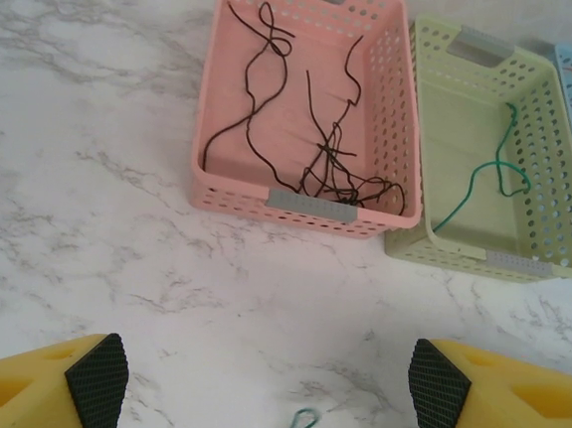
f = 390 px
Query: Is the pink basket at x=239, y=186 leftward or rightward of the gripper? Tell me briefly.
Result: Left, that's it.
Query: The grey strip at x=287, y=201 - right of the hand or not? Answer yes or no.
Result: yes
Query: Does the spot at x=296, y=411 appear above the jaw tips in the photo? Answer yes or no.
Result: No.
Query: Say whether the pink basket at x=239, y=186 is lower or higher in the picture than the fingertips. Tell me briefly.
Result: The pink basket at x=239, y=186 is higher in the picture.
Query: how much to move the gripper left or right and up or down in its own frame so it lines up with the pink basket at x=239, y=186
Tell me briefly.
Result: The gripper should go 3 centimetres left and 4 centimetres down.
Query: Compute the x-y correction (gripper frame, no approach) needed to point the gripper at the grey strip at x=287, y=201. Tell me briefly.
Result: You'd move 1 centimetre right and 6 centimetres down.
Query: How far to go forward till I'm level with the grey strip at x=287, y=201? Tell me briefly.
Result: Approximately 22 centimetres.
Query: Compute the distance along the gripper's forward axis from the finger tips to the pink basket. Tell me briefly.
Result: About 22 centimetres.
